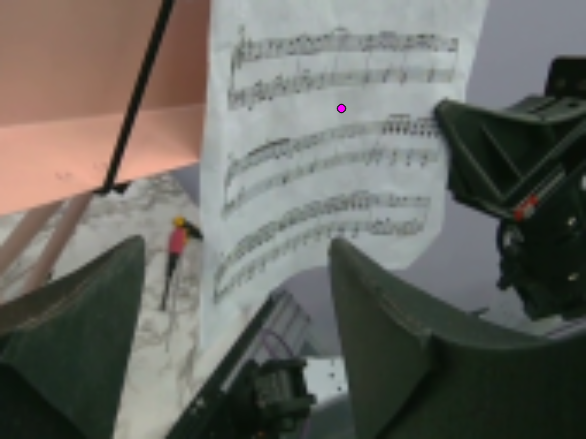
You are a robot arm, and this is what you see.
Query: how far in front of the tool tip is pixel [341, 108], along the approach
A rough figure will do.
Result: 11 cm
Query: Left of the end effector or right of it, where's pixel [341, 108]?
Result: right
